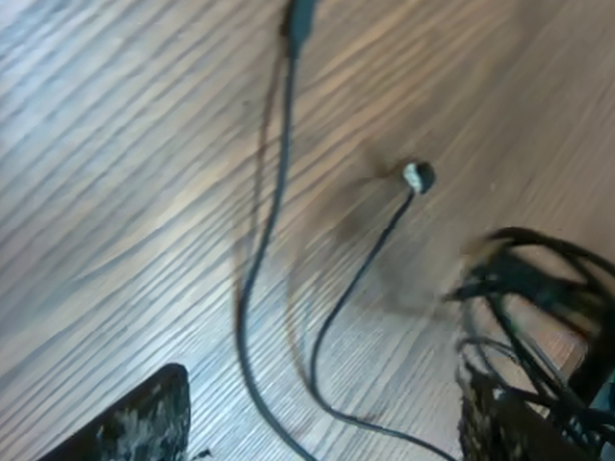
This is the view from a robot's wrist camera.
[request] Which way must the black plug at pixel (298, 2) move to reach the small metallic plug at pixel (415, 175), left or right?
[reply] Right
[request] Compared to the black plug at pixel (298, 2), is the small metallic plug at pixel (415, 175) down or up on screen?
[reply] Down
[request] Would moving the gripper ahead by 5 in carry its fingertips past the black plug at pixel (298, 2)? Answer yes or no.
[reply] No
